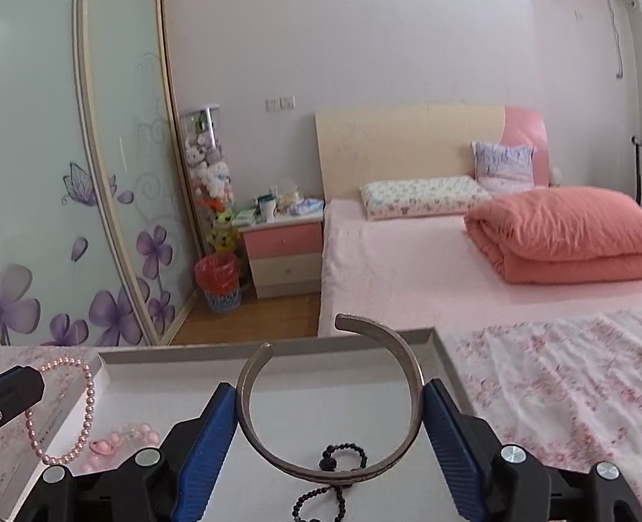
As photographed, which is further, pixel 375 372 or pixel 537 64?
pixel 537 64

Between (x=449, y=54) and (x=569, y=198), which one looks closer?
(x=569, y=198)

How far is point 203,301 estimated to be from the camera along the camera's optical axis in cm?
207.5

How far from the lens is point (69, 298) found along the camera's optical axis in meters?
1.049

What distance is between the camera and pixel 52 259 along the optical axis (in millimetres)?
977

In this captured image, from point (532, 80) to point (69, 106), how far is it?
2.558m

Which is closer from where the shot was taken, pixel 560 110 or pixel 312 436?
pixel 312 436

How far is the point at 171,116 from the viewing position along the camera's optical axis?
1.926 metres

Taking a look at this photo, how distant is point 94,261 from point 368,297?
1.107m

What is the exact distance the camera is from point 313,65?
72.64 inches

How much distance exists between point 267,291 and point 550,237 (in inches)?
59.61

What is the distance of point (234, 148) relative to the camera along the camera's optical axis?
204.1 cm

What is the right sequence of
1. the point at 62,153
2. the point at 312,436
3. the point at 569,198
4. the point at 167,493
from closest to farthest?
the point at 167,493 → the point at 312,436 → the point at 569,198 → the point at 62,153

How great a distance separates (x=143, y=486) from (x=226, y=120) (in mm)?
2201

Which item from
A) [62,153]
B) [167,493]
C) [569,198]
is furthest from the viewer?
[62,153]

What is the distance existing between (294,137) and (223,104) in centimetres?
49.8

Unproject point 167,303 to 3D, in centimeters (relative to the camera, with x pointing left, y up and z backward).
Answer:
(83.7, -21.5, -175.6)

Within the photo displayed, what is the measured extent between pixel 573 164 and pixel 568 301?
1735mm

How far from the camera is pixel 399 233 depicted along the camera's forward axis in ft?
4.730

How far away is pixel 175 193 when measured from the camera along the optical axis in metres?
1.965

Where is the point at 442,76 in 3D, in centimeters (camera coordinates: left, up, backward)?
(-72.4, 115.0, -181.8)

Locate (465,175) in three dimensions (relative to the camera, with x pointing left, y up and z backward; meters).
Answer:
(-0.872, 0.540, -1.948)

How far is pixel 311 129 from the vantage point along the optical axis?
199.0cm
